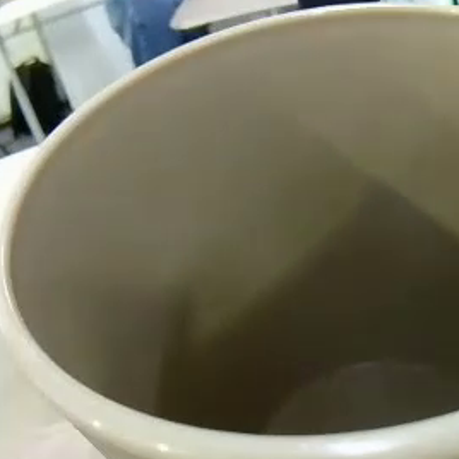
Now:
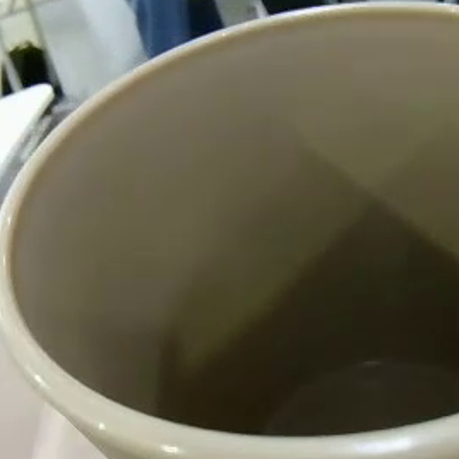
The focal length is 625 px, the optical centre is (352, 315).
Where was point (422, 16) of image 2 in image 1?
moved
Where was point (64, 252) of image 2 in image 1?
on the gripper
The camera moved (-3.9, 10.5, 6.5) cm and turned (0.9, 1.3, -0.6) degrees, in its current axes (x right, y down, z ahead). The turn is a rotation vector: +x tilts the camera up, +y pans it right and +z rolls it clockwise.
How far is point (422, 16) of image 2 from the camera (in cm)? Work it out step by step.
In image 1: it moved, so can't triangulate
Depth ~ 10.1 cm
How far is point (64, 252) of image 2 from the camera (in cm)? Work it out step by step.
In image 1: it moves with the camera, so can't triangulate
Depth ~ 8.5 cm
